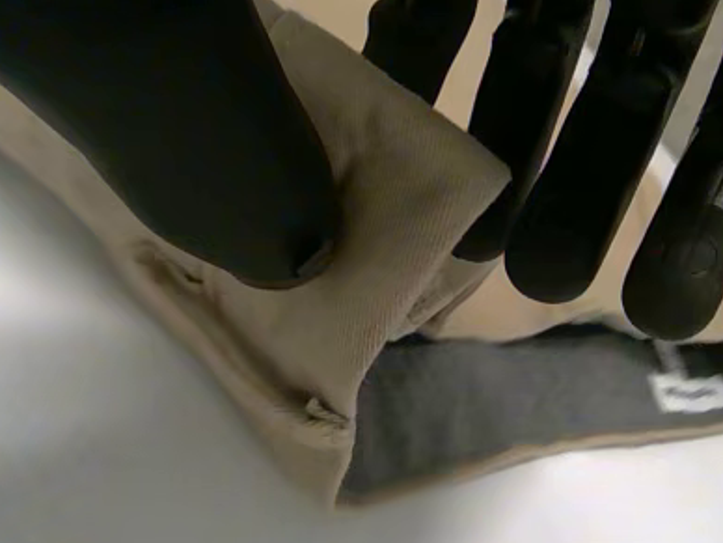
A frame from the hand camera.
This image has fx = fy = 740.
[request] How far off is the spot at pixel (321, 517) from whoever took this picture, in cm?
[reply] 16.7
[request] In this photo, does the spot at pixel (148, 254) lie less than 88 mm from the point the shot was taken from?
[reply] nope
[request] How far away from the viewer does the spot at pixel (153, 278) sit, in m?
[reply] 0.169
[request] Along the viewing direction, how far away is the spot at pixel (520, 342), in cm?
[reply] 25.9
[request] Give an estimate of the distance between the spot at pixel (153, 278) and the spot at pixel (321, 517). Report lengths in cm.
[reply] 6.6
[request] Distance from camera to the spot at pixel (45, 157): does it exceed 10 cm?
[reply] yep
